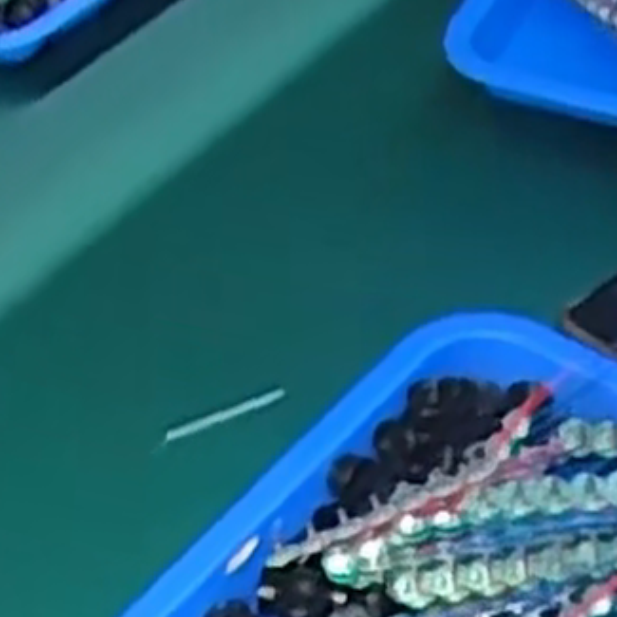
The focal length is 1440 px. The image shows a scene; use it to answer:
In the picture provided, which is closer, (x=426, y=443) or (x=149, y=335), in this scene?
(x=426, y=443)

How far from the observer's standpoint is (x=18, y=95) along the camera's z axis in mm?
836

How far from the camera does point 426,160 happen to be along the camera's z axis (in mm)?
785

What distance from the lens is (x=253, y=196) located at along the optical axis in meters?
0.762

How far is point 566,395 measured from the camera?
2.054 ft

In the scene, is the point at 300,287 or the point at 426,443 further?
the point at 300,287

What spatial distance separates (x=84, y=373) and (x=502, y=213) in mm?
234

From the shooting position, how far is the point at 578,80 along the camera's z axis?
715mm

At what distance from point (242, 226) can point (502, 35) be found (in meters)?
0.162

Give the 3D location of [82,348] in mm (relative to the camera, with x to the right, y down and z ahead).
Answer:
(-115, 20, 731)

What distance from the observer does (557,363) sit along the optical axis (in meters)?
0.646

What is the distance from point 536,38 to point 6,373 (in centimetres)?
31.2

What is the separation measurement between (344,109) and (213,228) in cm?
9.9

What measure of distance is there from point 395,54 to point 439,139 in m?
0.052

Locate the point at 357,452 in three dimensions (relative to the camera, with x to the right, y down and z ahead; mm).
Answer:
(21, 63, 634)

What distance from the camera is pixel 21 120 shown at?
0.842 metres

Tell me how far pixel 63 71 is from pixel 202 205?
154mm

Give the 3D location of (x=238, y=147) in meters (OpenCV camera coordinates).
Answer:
(-0.038, -0.086, 0.772)

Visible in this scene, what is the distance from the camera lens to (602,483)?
568 mm

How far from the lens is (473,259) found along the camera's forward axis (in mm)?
759

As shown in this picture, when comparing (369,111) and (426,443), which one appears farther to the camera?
(369,111)
